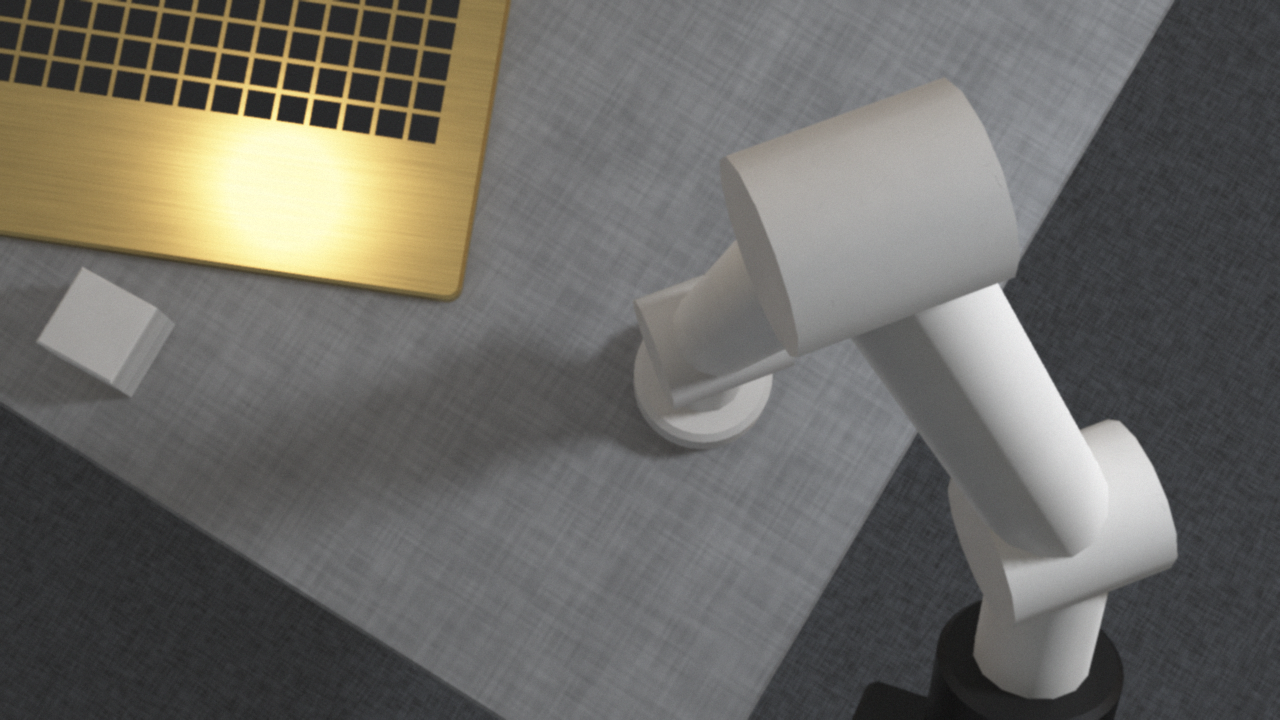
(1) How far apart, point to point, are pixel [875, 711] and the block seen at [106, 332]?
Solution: The distance is about 19.0 inches.
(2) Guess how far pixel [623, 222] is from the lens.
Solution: 44.3 inches, roughly.
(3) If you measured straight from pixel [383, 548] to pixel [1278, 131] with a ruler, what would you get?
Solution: roughly 44.5 inches
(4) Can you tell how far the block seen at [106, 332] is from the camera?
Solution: Somewhere near 41.8 inches.
